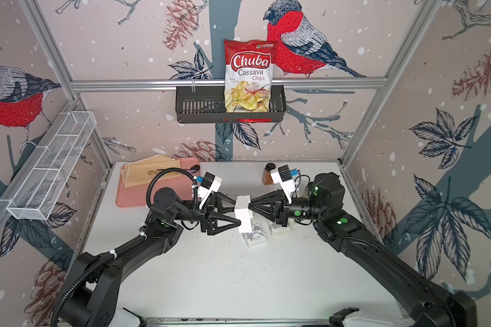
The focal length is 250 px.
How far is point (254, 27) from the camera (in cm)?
83.7
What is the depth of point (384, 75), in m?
0.929
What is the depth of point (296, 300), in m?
0.825
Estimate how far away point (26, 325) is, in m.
0.738
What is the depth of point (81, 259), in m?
0.463
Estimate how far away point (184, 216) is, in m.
0.662
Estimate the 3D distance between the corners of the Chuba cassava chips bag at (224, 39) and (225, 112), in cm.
23.8
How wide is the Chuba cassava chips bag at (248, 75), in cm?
16.7
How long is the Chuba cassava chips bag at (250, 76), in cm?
23.8
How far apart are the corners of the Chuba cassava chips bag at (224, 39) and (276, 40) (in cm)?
17.9
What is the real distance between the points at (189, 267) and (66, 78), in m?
0.823
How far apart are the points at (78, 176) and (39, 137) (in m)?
0.246
